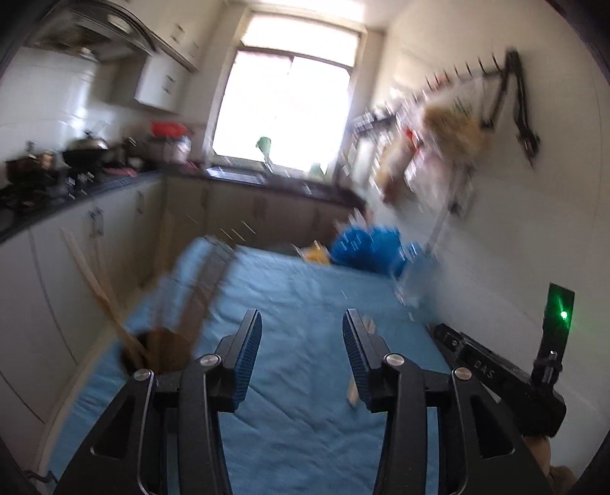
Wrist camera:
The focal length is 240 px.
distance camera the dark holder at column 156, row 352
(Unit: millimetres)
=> roughly 180 mm
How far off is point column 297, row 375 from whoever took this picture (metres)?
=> roughly 0.313 m
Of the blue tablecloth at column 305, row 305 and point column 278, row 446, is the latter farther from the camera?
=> no
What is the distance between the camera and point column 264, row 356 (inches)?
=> roughly 13.0 in
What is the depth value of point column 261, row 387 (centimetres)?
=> roughly 27.6 cm
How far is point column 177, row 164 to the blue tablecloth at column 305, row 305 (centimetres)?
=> roughly 148.3 cm
